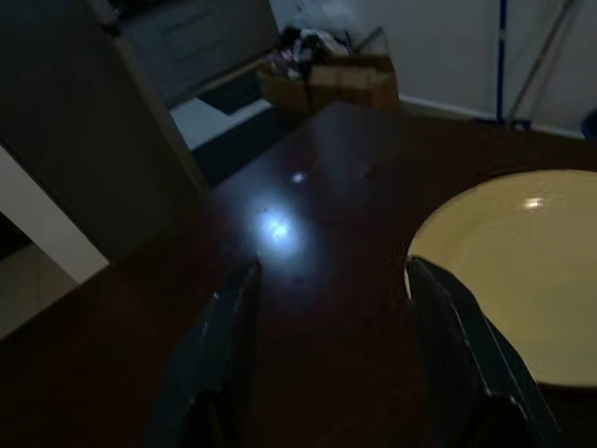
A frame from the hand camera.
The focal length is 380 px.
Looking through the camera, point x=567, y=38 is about 1054mm away.
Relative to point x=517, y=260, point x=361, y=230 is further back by 93mm.
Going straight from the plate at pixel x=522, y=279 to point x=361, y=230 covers 160mm.
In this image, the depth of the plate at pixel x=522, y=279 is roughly 302mm.
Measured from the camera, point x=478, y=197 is 350mm away.
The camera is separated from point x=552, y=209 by 333mm.
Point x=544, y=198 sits 338mm from the camera.
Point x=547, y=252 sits 313mm from the camera.
